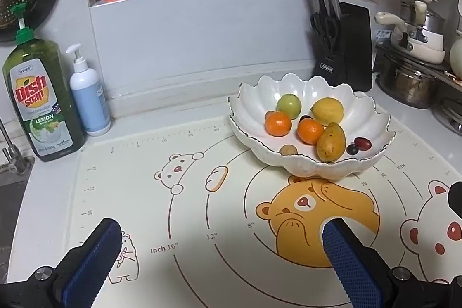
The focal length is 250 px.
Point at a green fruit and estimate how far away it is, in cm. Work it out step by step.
Position in the image: (289, 104)
Edge pixels: (279, 98), (300, 111)
Apparent span = sqrt((300 - 279)^2 + (111 - 98)^2) = 25 px
Actual span ≈ 4.8 cm
Depth = focal length * actual span / apparent span = 250 * 4.8 / 25 = 48.0 cm
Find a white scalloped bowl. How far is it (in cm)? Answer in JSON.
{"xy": [250, 100], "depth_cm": 47.4}
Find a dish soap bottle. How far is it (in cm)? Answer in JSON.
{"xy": [39, 104], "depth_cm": 35.0}
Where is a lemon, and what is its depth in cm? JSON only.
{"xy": [327, 110], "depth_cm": 43.2}
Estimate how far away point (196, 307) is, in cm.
22.4
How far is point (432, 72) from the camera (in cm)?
45.3
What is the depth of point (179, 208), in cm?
33.2
